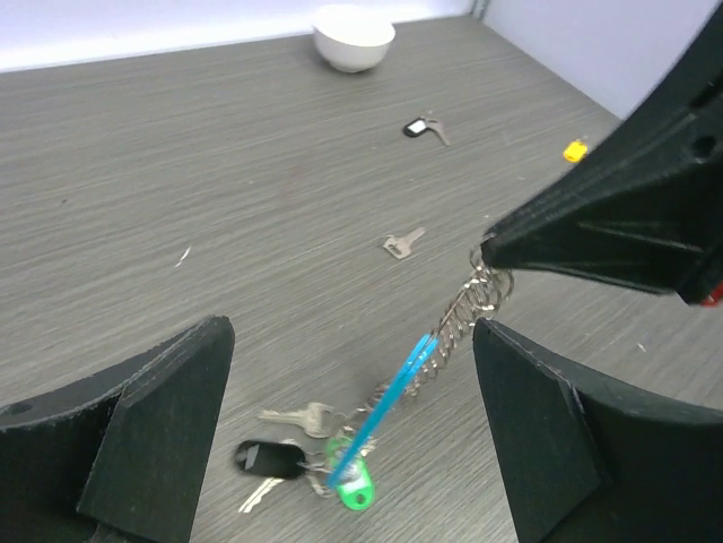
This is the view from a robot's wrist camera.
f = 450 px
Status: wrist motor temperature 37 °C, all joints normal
Hey, which is nearer the camera, the plain key seen at 401,240 or the black-tagged key seen at 421,127?
plain key

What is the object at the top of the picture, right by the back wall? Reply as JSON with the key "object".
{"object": "white bowl"}

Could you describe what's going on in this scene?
Dark gripper fingers reach over a grey wood-grain surface, with a springy coil at the tip of one of them. Several keys lie about, some with coloured tags. A white container sits near the wall at the back.

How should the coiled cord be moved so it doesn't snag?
Lift slowly, without stretching it.

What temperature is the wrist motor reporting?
The wrist motor is reporting 37 °C.

